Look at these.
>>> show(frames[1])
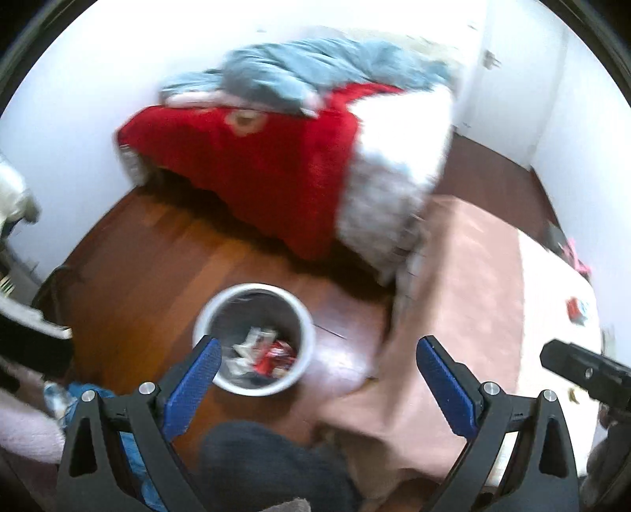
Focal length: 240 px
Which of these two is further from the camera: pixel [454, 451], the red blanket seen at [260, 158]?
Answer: Of pixel [454, 451] and the red blanket seen at [260, 158], the more distant from the viewpoint is the red blanket seen at [260, 158].
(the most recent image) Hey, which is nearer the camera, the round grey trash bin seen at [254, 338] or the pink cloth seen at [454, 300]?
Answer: Of the two, the round grey trash bin seen at [254, 338] and the pink cloth seen at [454, 300], the one nearest the camera is the pink cloth.
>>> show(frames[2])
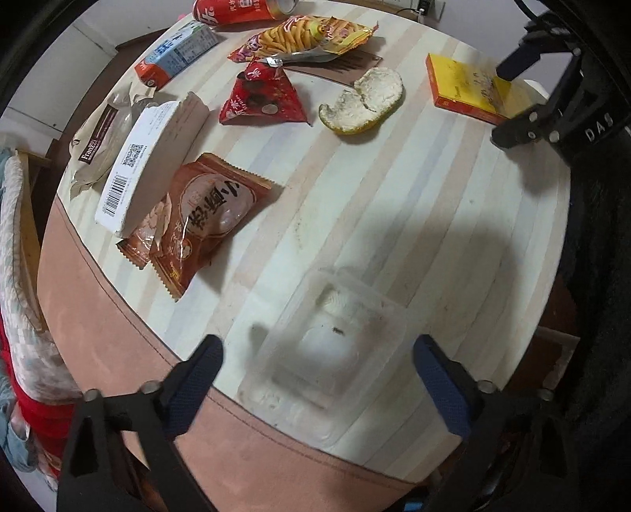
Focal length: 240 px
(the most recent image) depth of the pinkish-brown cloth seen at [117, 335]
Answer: The range from the camera to the pinkish-brown cloth seen at [117, 335] is 12.9 cm.
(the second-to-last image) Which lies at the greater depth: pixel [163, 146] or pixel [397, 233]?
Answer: For pixel [163, 146] versus pixel [397, 233], the deeper object is pixel [163, 146].
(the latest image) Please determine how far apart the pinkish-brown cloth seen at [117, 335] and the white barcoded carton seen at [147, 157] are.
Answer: Measured point to point, the pinkish-brown cloth seen at [117, 335] and the white barcoded carton seen at [147, 157] are 13.1 cm apart.
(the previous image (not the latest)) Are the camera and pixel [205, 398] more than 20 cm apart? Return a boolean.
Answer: True
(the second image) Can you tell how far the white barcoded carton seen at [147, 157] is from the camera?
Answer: The camera is separated from the white barcoded carton seen at [147, 157] by 12.6 cm.
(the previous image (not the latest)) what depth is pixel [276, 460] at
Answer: Along the camera's viewing axis, pixel [276, 460] is 19.4 cm out.
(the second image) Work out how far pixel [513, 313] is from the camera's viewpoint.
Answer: The range from the camera to pixel [513, 313] is 11.9 cm.
